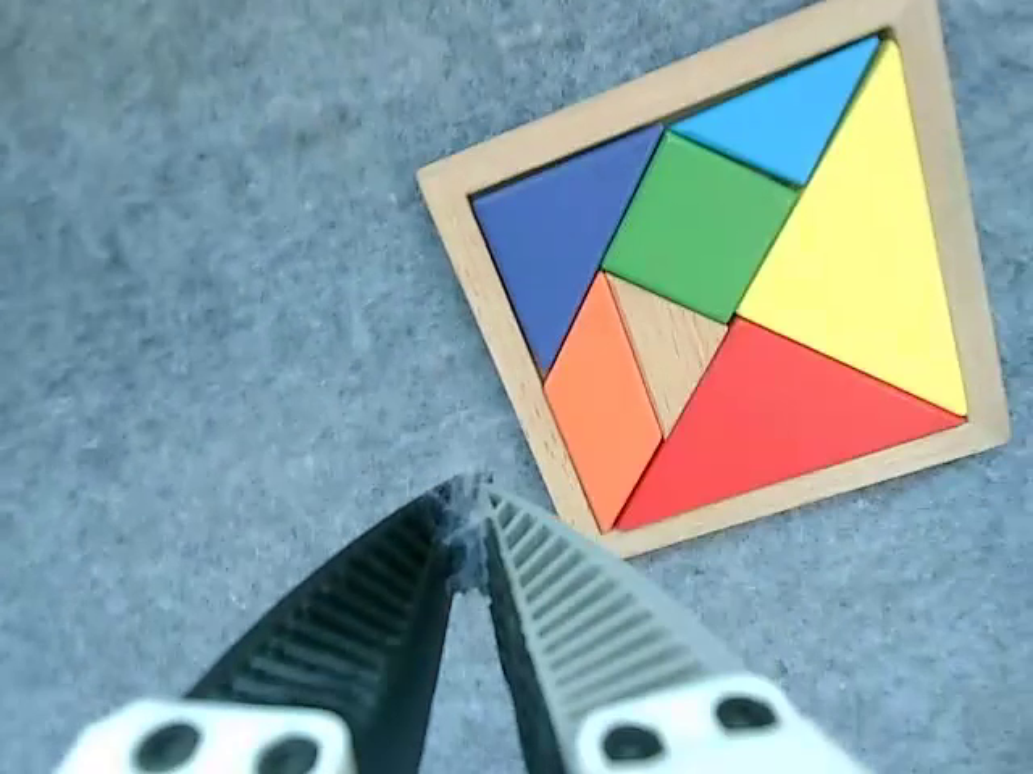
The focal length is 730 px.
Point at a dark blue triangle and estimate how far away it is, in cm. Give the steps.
Location: (557, 226)
Edge pixels: (484, 192), (605, 250)
Span in pixels = √((605 - 484)² + (250 - 192)²) = 134 px
Real span ≈ 3.2 cm
Distance from the camera = focal length · real span / span in pixels = 730 · 3.2 / 134 = 17.4 cm
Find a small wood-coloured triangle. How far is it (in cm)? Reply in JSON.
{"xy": [670, 345], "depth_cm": 18.3}
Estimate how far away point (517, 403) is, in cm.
19.2
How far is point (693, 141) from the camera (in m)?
0.165
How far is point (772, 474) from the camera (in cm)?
19.6
